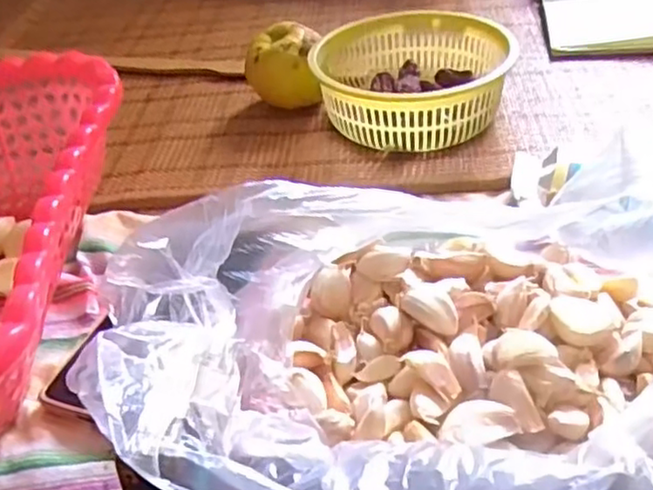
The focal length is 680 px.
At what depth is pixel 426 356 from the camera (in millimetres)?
321

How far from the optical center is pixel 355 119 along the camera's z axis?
0.512 m

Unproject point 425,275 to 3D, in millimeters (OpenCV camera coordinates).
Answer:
(54, 16, 372)

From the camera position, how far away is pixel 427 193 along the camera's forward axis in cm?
46.9

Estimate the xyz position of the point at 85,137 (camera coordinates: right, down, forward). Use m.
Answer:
(-0.141, -0.063, 0.405)

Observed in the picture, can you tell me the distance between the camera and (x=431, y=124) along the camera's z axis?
1.648ft

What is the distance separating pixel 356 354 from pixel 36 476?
16.7 centimetres

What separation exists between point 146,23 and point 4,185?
33.4 centimetres

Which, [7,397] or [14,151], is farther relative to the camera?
[14,151]

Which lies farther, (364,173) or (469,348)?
(364,173)

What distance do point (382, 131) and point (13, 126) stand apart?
0.266 metres

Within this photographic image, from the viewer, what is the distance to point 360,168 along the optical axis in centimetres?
49.8

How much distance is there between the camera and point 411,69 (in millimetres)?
577

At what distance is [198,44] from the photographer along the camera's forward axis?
715 millimetres

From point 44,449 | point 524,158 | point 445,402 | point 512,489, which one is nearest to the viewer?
point 512,489

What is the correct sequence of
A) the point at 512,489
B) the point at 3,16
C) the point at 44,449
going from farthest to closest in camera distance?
1. the point at 3,16
2. the point at 44,449
3. the point at 512,489

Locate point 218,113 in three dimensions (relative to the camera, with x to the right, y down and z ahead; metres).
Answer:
(-0.092, -0.112, 0.586)

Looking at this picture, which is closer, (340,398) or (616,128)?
(340,398)

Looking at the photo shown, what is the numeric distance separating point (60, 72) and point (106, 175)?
82mm

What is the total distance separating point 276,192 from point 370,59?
328 millimetres

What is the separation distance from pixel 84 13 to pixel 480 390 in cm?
69.5

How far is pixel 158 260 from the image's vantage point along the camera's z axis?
12.21 inches

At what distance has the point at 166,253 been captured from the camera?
31.1 cm
